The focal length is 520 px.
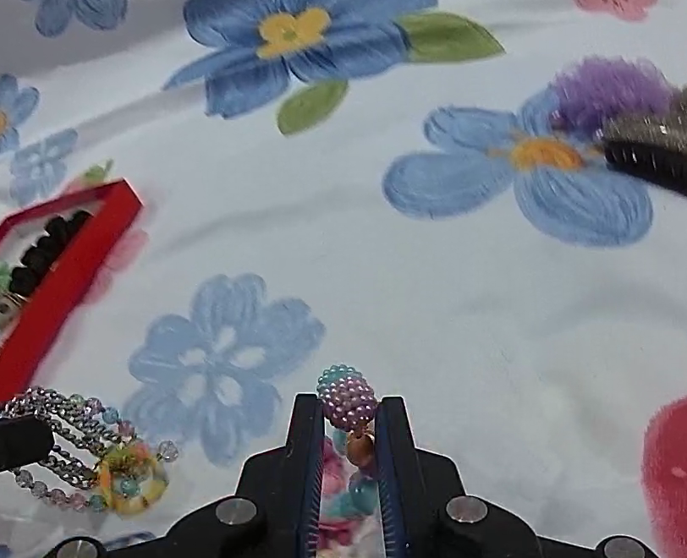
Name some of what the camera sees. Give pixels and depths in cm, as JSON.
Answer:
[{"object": "hair clip", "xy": [683, 168], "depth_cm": 21.4}]

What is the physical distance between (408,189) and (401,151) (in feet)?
0.168

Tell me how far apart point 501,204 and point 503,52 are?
0.197 metres

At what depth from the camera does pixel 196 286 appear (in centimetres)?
28.9

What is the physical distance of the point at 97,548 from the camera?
68mm

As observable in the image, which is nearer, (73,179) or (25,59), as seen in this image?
(73,179)

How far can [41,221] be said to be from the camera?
439 mm

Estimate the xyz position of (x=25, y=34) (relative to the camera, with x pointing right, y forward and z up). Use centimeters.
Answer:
(-40.5, 52.0, 31.1)

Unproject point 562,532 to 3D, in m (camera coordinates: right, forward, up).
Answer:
(0.069, 0.141, -0.080)

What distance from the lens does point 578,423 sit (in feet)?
0.546

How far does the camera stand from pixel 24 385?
0.912 feet

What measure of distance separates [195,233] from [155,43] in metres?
0.342

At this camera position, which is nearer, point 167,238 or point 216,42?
point 167,238

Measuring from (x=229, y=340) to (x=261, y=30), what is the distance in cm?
37.6

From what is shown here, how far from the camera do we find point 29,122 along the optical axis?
1.822 ft

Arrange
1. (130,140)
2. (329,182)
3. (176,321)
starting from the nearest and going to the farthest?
1. (176,321)
2. (329,182)
3. (130,140)

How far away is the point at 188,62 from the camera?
511 mm

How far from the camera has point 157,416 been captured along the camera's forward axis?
0.773 ft
